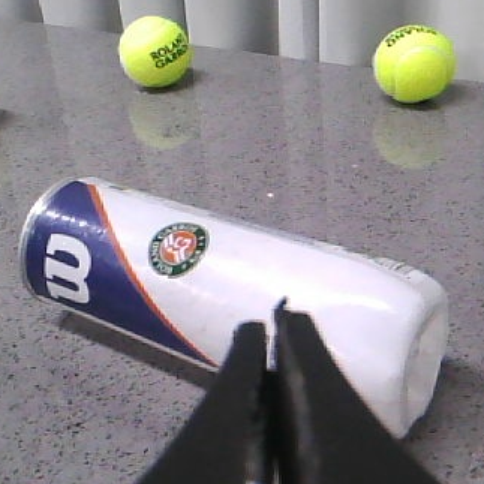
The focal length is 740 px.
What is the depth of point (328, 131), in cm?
60.9
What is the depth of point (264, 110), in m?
0.656
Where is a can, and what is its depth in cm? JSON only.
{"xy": [171, 273], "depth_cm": 32.9}
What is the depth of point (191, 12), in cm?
83.1
